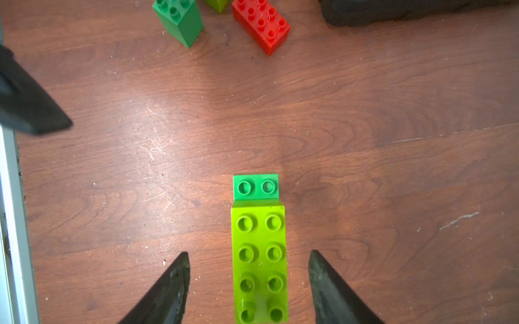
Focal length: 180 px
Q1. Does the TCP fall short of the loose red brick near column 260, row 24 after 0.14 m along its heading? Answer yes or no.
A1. yes

